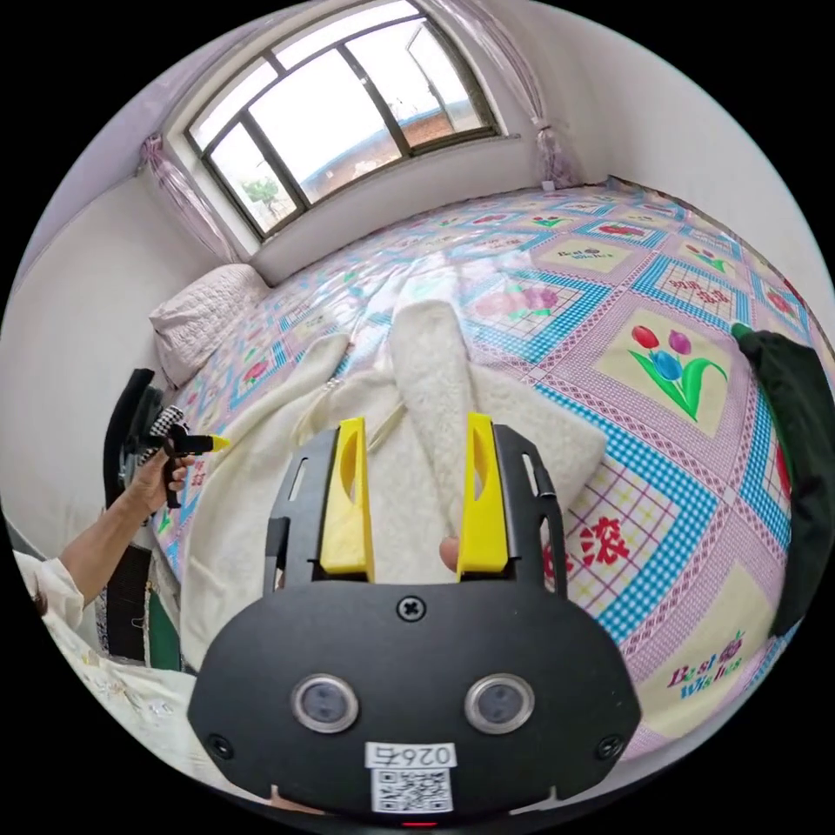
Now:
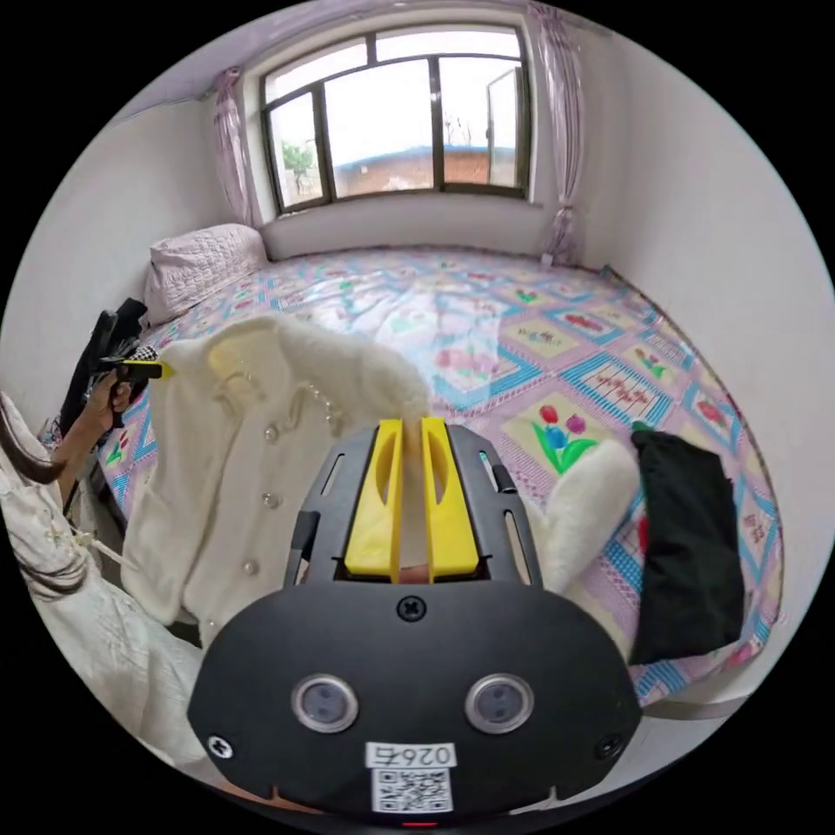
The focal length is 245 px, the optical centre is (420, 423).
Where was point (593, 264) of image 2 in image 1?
[596, 178]
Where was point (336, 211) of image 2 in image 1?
[315, 216]
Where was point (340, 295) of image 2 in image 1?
[346, 286]
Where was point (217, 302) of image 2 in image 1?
[232, 342]
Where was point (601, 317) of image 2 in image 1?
[635, 222]
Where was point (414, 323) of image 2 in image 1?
[435, 282]
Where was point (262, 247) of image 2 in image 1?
[258, 277]
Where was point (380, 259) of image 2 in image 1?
[377, 242]
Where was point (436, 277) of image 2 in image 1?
[441, 234]
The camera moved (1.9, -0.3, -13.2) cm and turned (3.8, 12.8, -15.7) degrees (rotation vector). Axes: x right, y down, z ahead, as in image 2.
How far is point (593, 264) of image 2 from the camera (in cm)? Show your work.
Same point in image 1: (596, 178)
Lens distortion: too large to triangulate
Estimated depth ≈ 131.2 cm
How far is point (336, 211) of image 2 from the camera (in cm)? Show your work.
Same point in image 1: (315, 216)
Lens distortion: too large to triangulate
Estimated depth ≈ 138.5 cm
